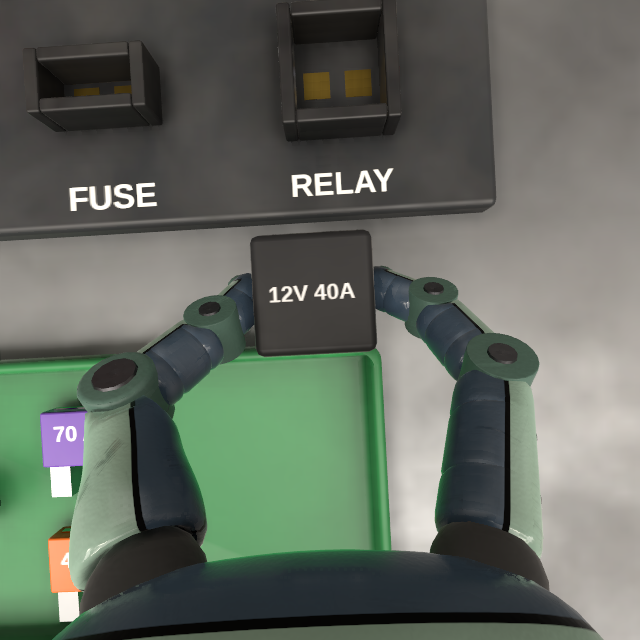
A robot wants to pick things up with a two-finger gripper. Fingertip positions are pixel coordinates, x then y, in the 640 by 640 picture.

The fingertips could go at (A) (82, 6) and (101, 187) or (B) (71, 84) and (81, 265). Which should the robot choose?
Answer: A

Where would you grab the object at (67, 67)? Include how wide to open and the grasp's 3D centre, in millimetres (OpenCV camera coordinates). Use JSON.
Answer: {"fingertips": [[99, 34], [105, 155]], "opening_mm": 46, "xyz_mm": [-83, -86, 134]}

